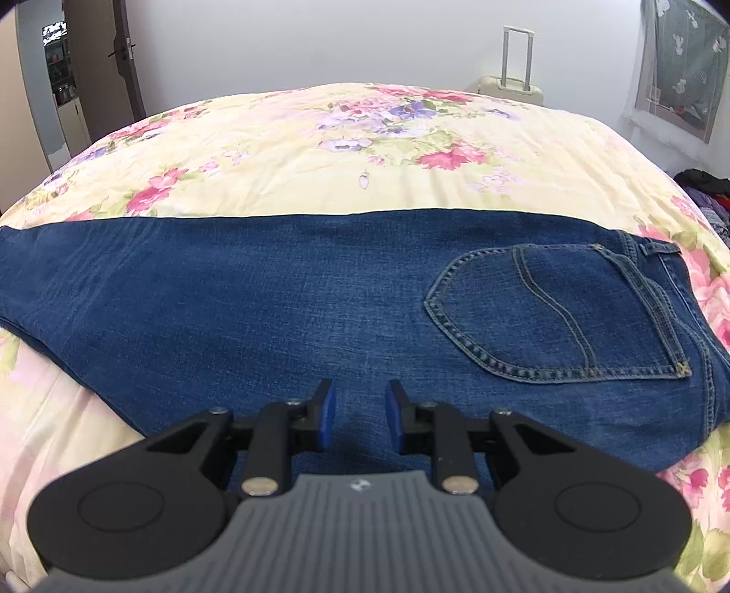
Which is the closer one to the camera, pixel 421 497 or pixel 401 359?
pixel 421 497

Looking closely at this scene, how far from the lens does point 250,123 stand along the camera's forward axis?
0.590 meters

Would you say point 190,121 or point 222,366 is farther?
point 190,121

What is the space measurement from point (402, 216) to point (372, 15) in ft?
6.063

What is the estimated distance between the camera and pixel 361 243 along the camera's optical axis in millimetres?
282

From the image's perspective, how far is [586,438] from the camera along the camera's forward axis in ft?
0.460

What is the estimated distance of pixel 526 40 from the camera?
1187 millimetres

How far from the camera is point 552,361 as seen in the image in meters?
0.179

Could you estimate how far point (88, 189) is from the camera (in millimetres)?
466

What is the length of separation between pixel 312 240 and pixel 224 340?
11.9cm

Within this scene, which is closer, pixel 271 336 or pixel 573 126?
pixel 271 336

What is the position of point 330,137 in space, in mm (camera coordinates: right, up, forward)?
(-46, 265, 488)

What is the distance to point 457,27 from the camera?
1316 millimetres

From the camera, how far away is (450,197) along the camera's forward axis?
0.336 m

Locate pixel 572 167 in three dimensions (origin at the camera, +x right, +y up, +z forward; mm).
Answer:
(316, 208, 405)

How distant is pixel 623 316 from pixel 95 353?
0.392m

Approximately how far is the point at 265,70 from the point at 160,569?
89.24 inches

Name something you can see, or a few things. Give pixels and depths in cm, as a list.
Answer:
- floral bedspread (320,174): 39.6 cm
- back pocket (555,315): 20.1 cm
